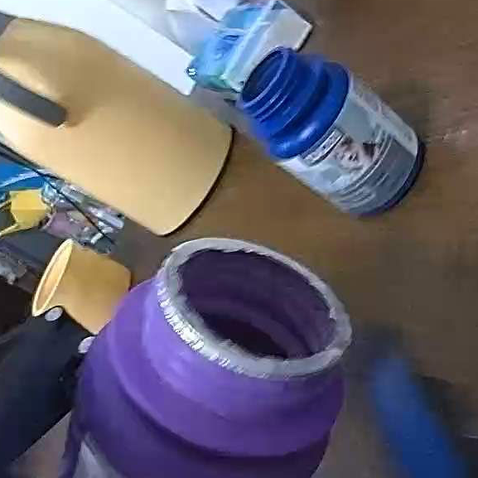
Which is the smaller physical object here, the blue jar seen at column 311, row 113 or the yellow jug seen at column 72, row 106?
blue jar
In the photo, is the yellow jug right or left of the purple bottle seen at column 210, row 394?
left
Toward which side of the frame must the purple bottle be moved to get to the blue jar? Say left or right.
right
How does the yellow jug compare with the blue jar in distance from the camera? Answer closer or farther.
farther
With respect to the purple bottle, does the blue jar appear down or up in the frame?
up
